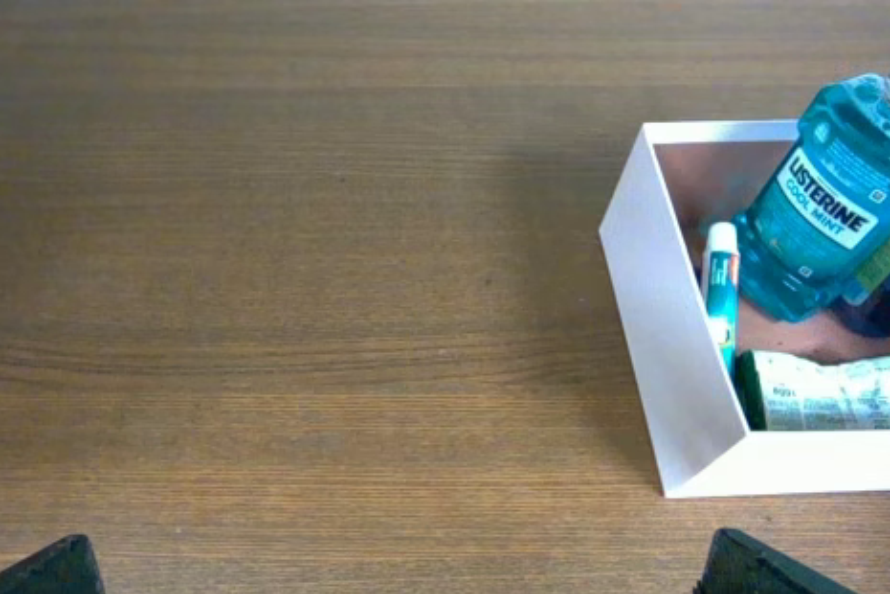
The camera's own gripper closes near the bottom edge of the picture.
Prompt: How far must I translate sideways so my jaws align with the bottle at pixel x=875, y=159? In inches, please. Tell me briefly.
Response: 8.8 in right, approximately.

Prompt: Along the gripper's pointing direction, how far is the fingertip plane from the bottle at pixel x=875, y=159? In inches, please. Answer in a sentence.
Response: The bottle at pixel x=875, y=159 is 9.2 in ahead.

Prompt: How much do I need to move up or down, in my own frame, to center the gripper on the bottle at pixel x=875, y=159? In inches, please. Tell me briefly.
Response: 0.9 in up in the tool frame.

